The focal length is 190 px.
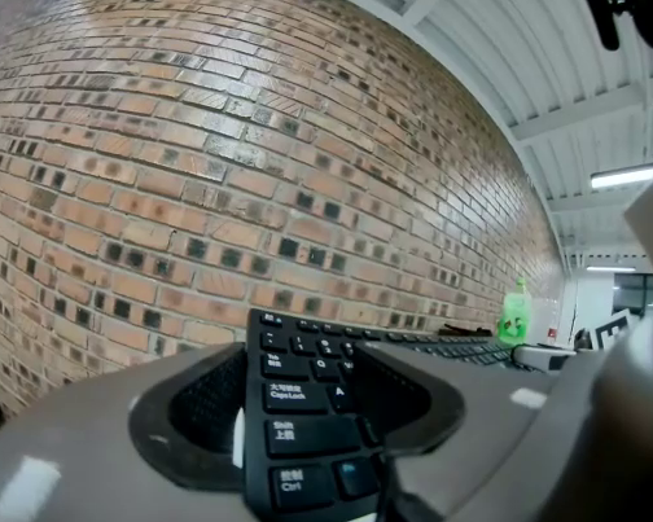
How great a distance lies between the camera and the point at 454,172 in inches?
28.15

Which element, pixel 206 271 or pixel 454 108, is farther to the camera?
pixel 454 108

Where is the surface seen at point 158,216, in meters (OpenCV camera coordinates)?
(-0.351, -0.092, 0.316)

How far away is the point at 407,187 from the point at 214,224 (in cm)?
57.1

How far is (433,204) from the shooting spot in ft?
2.129

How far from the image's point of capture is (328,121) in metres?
0.471

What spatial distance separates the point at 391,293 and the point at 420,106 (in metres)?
0.742

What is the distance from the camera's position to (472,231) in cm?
77.4

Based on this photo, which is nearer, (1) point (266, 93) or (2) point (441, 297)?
(1) point (266, 93)

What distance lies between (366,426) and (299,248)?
0.398 m

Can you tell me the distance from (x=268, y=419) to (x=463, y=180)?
3.309ft

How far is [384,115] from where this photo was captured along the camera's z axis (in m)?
0.555

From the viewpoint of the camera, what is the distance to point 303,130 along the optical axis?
17.45 inches

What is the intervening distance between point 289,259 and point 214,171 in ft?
0.869

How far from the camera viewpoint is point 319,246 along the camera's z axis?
18.61 inches

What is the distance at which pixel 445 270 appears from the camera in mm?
686

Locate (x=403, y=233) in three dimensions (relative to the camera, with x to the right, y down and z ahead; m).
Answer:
(0.237, -0.081, 0.587)

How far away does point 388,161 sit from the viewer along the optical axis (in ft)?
1.833

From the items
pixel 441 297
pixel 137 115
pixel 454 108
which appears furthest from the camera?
pixel 454 108

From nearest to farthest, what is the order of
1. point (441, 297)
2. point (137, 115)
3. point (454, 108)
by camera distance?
point (137, 115), point (441, 297), point (454, 108)

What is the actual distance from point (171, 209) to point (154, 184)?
0.072 m

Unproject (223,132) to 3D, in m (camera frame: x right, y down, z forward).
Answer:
(-0.232, -0.301, 0.361)

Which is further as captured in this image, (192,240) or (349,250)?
(349,250)
